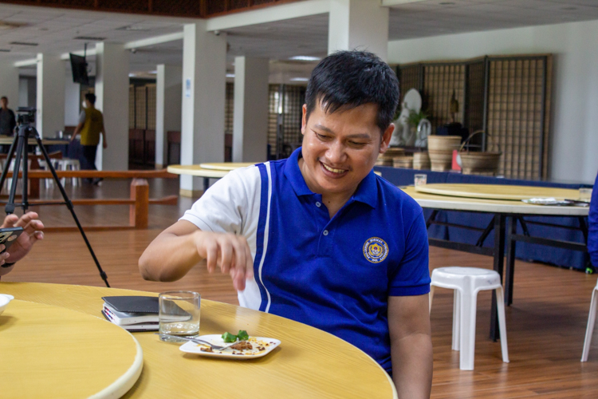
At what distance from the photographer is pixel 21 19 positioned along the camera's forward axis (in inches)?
412

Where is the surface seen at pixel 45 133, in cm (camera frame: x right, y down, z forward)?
(-618, -160, 1596)

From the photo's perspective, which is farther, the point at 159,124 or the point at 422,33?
the point at 159,124

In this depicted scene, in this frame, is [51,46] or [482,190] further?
[51,46]

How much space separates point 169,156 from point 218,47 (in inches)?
283

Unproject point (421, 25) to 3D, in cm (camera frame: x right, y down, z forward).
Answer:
(178, -253, 953)

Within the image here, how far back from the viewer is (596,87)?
30.1 ft

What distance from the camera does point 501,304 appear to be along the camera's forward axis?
318 cm

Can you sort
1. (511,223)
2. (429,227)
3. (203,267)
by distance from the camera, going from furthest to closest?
(429,227)
(203,267)
(511,223)

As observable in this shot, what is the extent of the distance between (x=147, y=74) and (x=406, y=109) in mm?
11823

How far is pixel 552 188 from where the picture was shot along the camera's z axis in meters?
4.55

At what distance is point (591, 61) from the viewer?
9.20 metres

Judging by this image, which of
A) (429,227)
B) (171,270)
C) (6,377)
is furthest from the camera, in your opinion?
(429,227)

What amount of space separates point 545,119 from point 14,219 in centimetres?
930

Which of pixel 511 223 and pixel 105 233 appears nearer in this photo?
pixel 511 223

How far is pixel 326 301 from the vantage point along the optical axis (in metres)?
1.38

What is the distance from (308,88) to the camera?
1415 millimetres

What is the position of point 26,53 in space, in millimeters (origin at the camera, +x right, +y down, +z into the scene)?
(-6699, -3600, 16125)

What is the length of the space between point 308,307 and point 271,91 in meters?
16.4

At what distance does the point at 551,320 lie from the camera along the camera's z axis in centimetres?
395

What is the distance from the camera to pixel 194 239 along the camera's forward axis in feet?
3.93

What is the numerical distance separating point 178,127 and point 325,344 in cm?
1655

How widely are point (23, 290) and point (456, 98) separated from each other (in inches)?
401
